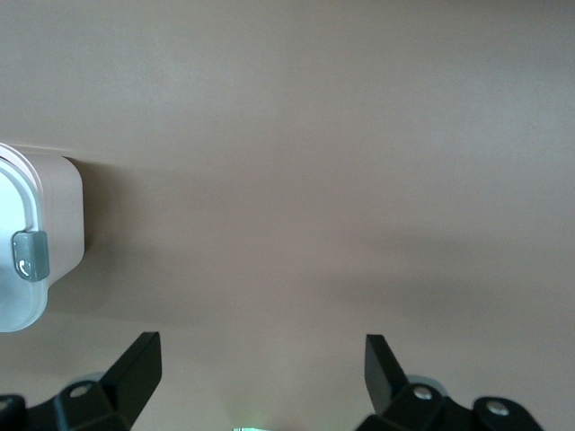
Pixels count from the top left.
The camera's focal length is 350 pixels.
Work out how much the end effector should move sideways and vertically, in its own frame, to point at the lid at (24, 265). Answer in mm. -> In the gripper's own frame, pointing the fingers straight at the lid at (24, 265) calls for a shift of 317 millimetres left and 31 millimetres down.
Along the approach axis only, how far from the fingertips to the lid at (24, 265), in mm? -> Along where the gripper points, the separation between its tips and the lid at (24, 265) is 267 millimetres.
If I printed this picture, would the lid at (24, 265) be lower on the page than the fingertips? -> No.
